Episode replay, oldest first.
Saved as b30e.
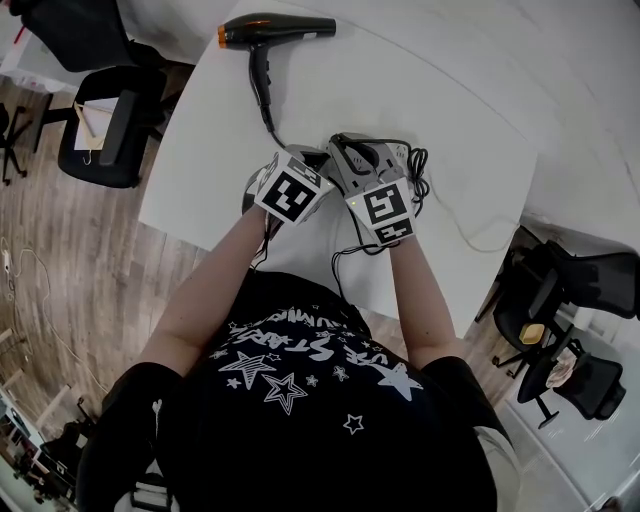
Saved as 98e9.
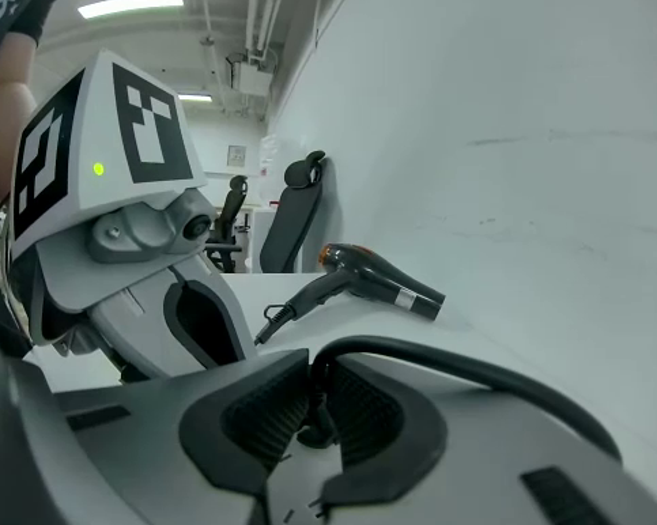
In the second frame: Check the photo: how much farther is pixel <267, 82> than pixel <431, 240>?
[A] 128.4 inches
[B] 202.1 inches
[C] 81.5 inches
C
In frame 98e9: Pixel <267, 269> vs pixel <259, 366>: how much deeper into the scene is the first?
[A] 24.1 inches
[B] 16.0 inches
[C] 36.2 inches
C
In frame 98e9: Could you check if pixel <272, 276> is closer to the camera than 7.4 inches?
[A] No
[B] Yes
A
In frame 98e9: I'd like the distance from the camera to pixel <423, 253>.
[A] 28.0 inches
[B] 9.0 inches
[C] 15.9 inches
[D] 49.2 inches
C
